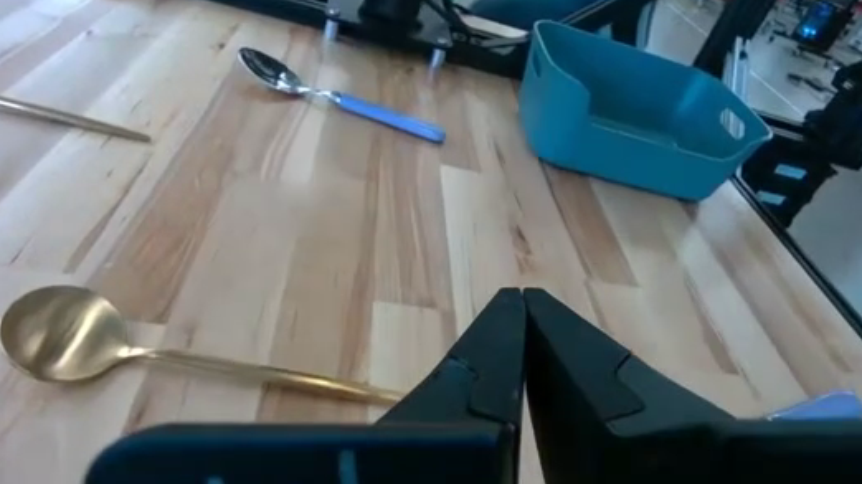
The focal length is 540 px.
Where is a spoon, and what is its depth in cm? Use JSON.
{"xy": [265, 66], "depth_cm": 40.8}
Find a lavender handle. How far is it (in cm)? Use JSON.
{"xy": [426, 131], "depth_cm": 42.2}
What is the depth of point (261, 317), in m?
0.246
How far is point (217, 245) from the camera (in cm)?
27.1
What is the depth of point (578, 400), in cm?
6.7
